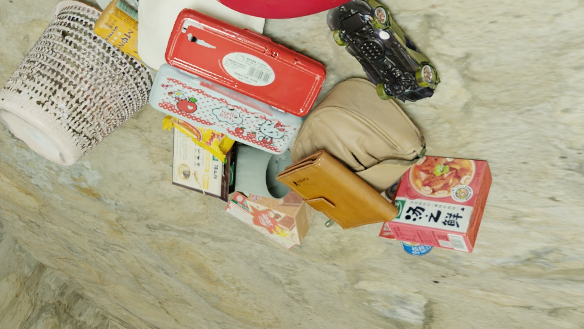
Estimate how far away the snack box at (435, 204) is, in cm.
71.8
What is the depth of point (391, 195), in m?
0.80
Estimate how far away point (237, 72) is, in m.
0.68
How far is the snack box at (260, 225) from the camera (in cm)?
109.7
